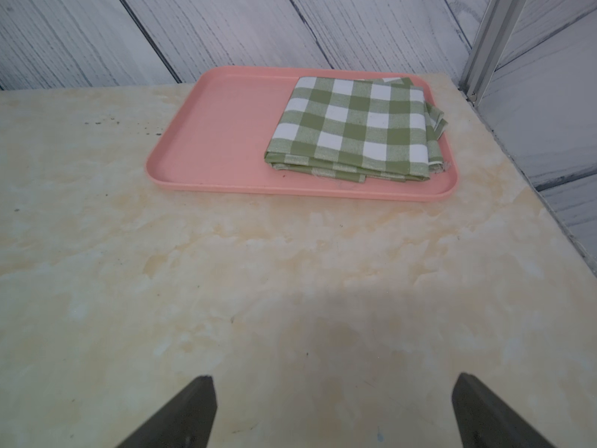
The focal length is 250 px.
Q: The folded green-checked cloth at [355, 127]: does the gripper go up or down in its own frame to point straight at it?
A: Up.
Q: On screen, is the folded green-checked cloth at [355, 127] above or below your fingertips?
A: Above.
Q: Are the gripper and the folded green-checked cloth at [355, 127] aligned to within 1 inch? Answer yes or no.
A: No.
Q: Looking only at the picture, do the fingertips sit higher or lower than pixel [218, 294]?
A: Lower.
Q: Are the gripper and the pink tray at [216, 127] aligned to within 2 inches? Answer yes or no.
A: No.
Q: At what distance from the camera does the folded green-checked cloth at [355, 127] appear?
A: About 10.3 inches.
